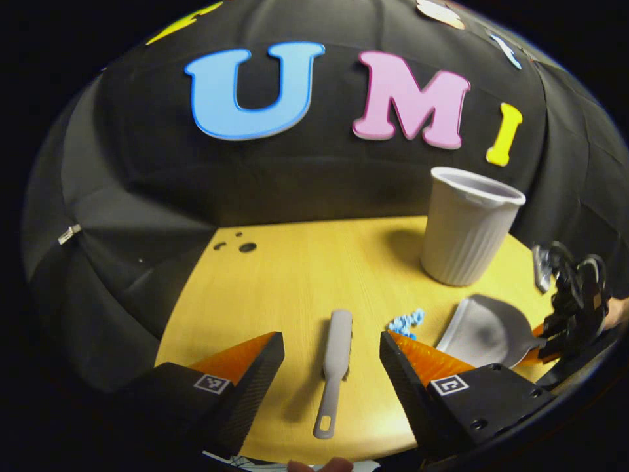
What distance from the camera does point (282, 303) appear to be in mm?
391

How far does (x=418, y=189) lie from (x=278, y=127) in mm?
448

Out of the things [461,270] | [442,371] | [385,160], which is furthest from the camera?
[385,160]

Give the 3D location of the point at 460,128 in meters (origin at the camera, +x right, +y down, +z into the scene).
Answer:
(0.412, -0.361, 0.422)

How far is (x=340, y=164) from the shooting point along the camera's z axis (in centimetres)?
51.3

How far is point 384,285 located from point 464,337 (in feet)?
0.706

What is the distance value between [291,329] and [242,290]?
15.3 centimetres

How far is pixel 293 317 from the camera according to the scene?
360 millimetres

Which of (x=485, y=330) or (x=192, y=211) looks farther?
(x=192, y=211)

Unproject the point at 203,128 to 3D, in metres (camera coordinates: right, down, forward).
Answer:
(-0.259, -0.275, 0.370)

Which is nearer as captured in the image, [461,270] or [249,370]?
[249,370]

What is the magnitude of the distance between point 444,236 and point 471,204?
106 millimetres

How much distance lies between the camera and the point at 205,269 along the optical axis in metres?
0.498

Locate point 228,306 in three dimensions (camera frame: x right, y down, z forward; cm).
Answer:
(-18.0, 16.2, 38.4)

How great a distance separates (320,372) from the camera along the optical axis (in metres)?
0.257

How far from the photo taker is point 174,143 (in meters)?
0.375

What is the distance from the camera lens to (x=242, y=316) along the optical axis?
0.361 metres

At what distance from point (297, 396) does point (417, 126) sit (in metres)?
0.702

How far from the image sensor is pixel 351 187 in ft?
1.860

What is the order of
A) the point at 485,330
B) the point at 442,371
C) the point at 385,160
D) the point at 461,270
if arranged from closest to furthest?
the point at 442,371
the point at 485,330
the point at 461,270
the point at 385,160

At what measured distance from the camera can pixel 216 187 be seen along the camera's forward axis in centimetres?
52.1

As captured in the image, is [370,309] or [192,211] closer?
[370,309]

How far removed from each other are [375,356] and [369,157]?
0.511 metres
